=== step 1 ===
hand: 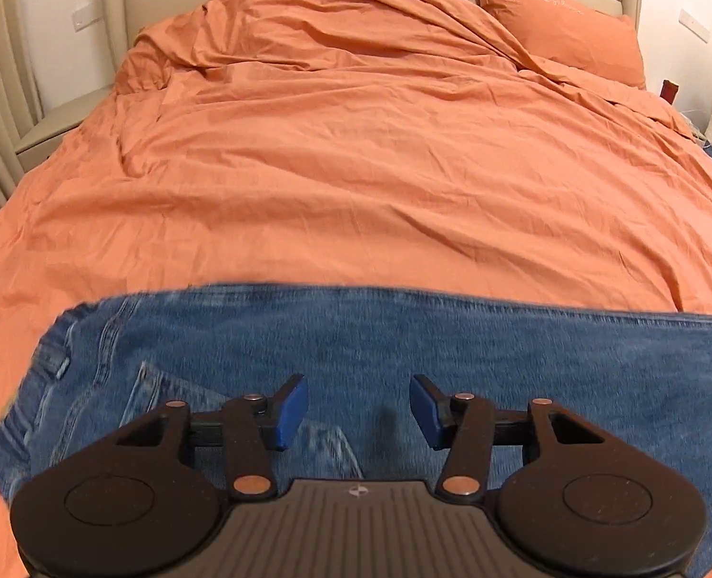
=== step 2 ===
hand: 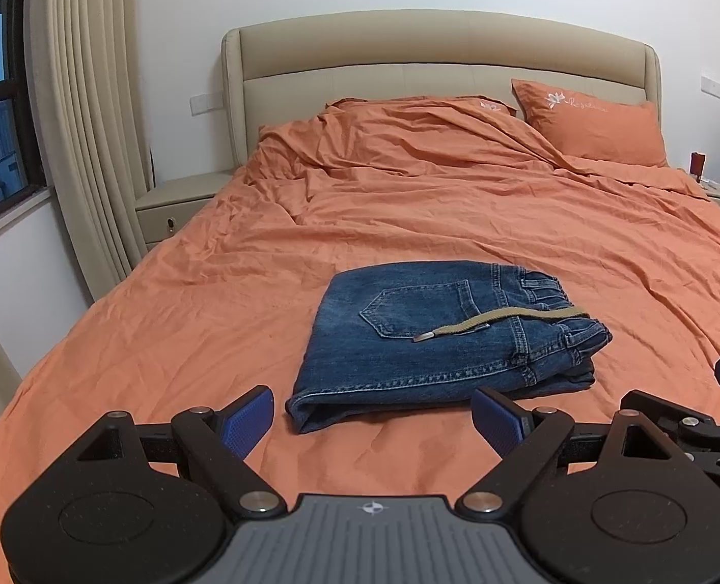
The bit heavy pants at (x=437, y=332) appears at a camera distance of 38 centimeters.
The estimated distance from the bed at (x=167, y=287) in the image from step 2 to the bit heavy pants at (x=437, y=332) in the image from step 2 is 44 centimeters.
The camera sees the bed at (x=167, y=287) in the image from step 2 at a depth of 57 centimeters.
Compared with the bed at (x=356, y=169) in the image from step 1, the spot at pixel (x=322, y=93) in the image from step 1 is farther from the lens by 12 centimeters.
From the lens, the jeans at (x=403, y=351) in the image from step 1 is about 19 centimeters away.
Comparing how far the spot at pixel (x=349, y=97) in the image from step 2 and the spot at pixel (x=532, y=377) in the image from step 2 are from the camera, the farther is the spot at pixel (x=349, y=97) in the image from step 2.
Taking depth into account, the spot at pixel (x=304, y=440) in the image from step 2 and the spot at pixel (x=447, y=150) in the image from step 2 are 96 centimeters apart.
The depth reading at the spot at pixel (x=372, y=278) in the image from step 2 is 52 centimeters.
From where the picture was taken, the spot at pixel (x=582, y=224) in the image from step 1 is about 32 centimeters away.
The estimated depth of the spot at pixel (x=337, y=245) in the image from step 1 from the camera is 28 centimeters.
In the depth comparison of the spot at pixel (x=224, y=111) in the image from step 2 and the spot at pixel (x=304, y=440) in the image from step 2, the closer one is the spot at pixel (x=304, y=440) in the image from step 2.
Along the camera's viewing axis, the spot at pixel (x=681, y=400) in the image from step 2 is 31 centimeters out.
